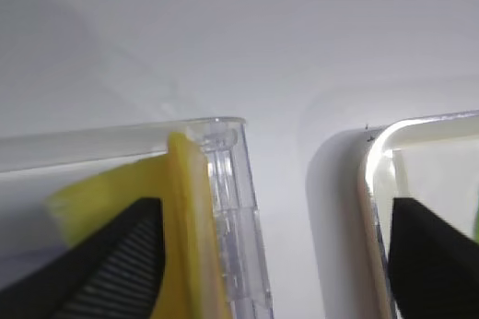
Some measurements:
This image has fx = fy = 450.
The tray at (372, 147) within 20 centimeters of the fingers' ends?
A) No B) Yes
B
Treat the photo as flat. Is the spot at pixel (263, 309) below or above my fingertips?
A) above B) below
B
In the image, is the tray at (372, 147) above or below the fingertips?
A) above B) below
A
